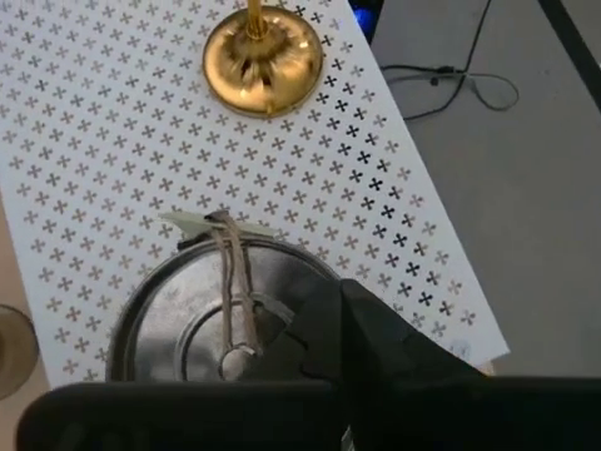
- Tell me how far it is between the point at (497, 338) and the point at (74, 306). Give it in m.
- Roughly 0.213 meters
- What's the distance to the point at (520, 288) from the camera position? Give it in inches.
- Roughly 46.4 inches
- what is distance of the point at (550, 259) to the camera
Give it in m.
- Roughly 1.194 meters
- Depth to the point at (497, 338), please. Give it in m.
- Roughly 0.200 meters
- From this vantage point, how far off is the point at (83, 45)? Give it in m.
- Roughly 0.235 meters
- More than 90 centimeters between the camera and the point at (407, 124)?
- Yes
